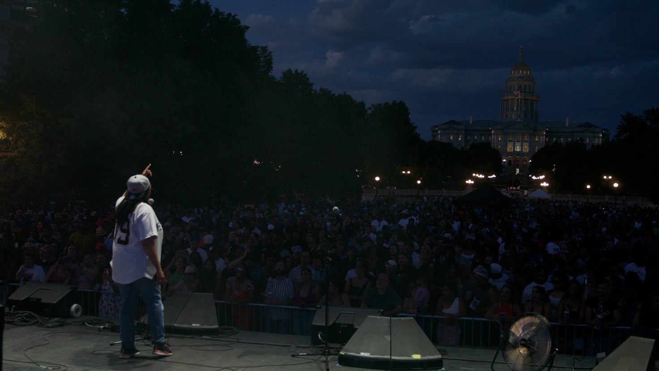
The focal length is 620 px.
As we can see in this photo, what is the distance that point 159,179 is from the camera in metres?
23.0

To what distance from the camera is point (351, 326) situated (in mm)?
6172

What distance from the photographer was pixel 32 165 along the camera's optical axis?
21312 mm

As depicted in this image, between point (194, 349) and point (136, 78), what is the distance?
1744cm

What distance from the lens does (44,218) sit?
17812 mm

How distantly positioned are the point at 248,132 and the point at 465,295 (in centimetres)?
2430

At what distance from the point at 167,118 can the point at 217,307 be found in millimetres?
15092

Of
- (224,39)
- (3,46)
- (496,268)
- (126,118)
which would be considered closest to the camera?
(496,268)

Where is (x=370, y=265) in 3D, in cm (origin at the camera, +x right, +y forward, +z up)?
(60, 906, -117)

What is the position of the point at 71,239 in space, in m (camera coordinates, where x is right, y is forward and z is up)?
(-5.28, 12.64, -1.11)

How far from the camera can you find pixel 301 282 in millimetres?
8227

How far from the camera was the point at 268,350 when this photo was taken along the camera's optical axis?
239 inches

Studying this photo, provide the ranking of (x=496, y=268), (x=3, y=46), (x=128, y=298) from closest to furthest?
(x=128, y=298) < (x=496, y=268) < (x=3, y=46)

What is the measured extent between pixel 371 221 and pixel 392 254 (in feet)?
25.3

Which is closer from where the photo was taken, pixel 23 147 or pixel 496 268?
pixel 496 268

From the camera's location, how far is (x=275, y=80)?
37844mm

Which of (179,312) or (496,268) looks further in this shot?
(496,268)

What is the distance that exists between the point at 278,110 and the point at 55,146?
1372 cm

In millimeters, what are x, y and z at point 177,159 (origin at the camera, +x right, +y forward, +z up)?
(-5866, 23781, 991)

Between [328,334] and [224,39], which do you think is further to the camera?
[224,39]

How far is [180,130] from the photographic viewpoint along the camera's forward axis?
72.7 feet

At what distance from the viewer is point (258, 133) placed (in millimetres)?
31641

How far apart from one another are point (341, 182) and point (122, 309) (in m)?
34.9
